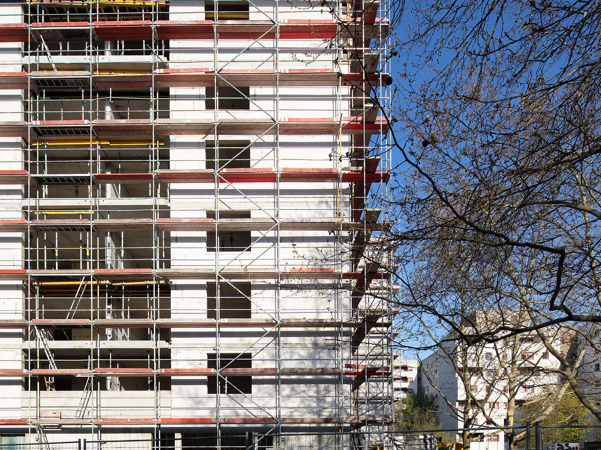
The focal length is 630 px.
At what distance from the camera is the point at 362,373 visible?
19995 millimetres

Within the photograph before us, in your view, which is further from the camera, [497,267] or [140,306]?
[140,306]

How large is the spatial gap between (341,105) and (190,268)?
297 inches

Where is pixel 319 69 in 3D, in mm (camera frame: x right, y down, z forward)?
(611, -5193, 21024)

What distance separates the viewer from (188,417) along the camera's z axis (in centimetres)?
1933

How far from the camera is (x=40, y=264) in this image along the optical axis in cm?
2181

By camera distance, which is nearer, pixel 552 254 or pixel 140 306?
pixel 552 254

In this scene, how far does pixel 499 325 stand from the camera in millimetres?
10340

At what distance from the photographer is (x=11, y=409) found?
19560mm

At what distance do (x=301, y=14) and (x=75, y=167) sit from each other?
9.87 meters

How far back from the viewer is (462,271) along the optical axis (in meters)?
13.3

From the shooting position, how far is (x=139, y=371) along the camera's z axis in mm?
18827

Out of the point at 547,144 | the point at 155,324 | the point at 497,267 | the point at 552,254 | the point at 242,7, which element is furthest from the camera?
the point at 242,7

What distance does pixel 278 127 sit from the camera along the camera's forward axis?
20.4 metres

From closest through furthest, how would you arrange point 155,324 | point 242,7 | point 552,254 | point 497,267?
point 497,267, point 552,254, point 155,324, point 242,7

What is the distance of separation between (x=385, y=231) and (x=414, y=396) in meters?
60.3

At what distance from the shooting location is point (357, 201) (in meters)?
23.0

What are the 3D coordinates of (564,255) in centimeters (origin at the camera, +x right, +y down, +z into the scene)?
(325, 38, 784)

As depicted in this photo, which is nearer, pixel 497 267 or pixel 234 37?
pixel 497 267

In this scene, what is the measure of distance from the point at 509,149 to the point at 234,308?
37.9 feet

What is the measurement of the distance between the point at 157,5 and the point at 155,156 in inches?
211

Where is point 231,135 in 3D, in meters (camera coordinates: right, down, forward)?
(-2.36, -3.07, 21.39)

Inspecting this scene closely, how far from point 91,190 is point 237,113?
5.48 m
